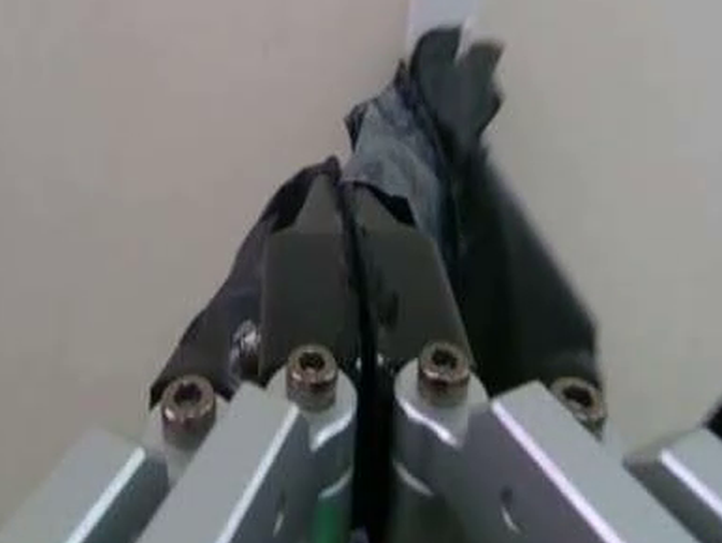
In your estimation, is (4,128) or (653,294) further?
(653,294)

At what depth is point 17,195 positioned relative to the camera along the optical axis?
0.355 m

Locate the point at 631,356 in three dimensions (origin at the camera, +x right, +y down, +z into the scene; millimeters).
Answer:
(225, 52, 545)

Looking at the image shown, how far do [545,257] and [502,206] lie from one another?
60 mm

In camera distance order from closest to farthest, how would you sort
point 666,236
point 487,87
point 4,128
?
point 4,128 → point 487,87 → point 666,236

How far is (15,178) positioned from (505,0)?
34.6 cm

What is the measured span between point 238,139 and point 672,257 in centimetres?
37.0

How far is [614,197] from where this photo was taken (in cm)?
50.6

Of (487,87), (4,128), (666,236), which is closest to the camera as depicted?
(4,128)

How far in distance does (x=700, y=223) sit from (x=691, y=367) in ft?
0.316

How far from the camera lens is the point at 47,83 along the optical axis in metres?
0.348

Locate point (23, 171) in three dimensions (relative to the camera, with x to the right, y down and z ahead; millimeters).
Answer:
(-210, -46, 354)

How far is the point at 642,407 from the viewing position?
1.834ft

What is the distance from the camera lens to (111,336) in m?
0.393

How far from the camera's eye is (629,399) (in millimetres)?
553

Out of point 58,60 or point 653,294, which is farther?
point 653,294

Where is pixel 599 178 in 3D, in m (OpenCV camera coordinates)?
(0.186, -0.055, 0.498)

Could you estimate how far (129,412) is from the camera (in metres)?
0.408

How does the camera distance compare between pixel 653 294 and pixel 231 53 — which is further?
pixel 653 294

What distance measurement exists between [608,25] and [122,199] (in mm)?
369

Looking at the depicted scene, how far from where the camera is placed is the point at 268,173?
0.408m

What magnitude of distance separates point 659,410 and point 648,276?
0.313ft

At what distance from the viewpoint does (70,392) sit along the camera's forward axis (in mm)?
391
